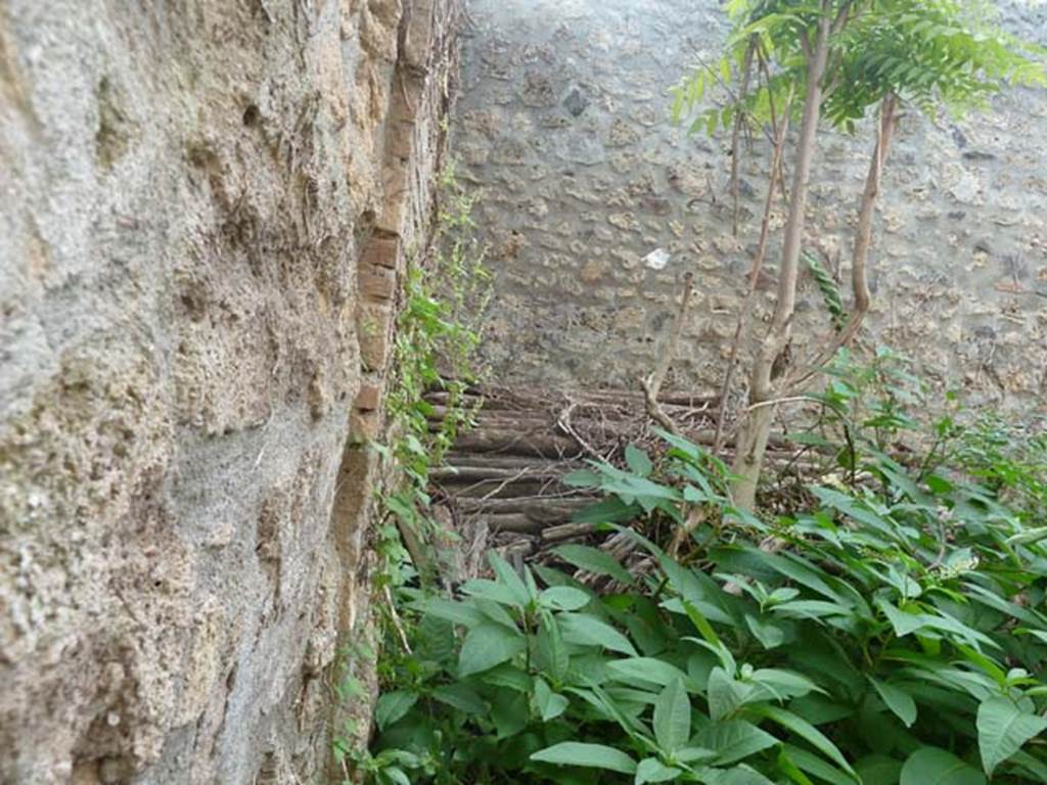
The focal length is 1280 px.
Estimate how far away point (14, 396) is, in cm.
166.0
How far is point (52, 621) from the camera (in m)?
1.72
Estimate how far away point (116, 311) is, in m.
1.80
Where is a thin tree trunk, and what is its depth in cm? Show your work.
Position in the image: (786, 280)
Opposite edges: (744, 507), (824, 4)
Size in pixels = sqrt((824 - 744)**2 + (507 - 4)**2) = 509 px
Actual size ~ 190.0 cm
Distance from the camera = focal length * actual size / size in pixels = 1280 * 190.0 / 509 = 477.8 cm
